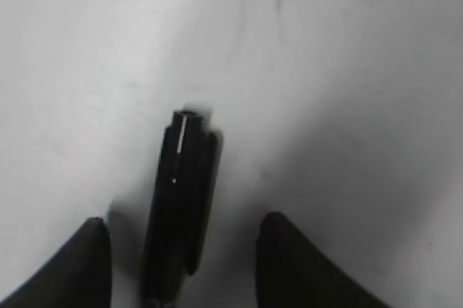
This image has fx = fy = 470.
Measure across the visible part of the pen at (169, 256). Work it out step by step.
Physical size: about 1.4 cm
Edge pixels: (144, 252), (199, 262)
Size in the image = sqrt((199 - 144)^2 + (262 - 252)^2) = 56 px
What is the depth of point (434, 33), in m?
0.099
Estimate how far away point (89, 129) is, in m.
0.113
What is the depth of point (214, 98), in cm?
10.8
